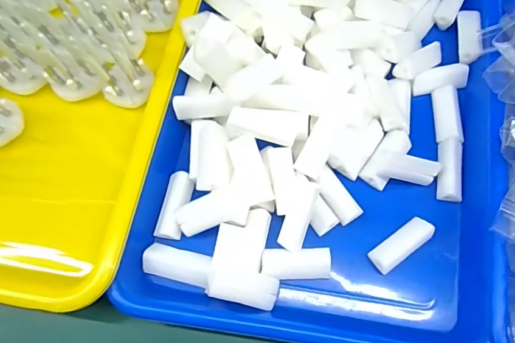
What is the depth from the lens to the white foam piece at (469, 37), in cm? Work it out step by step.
Edges: (468, 10), (470, 64)
Real span across the line of sight ~ 4.4 cm
Span in pixels = sqrt((470 - 468)**2 + (64 - 10)**2) = 54 px
Focal length ~ 400 px
Depth = focal length * real span / span in pixels = 400 * 4.4 / 54 = 32.6 cm
